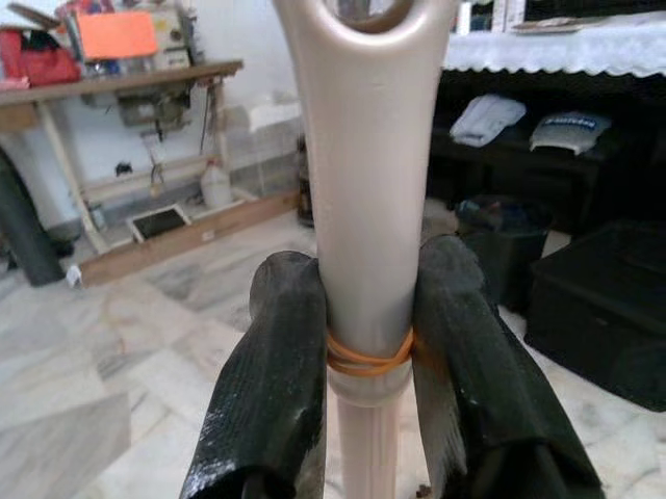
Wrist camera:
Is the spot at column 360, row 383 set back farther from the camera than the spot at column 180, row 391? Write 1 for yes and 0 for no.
0
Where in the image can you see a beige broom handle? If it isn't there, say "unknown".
column 364, row 199
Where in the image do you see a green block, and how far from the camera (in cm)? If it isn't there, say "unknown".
unknown
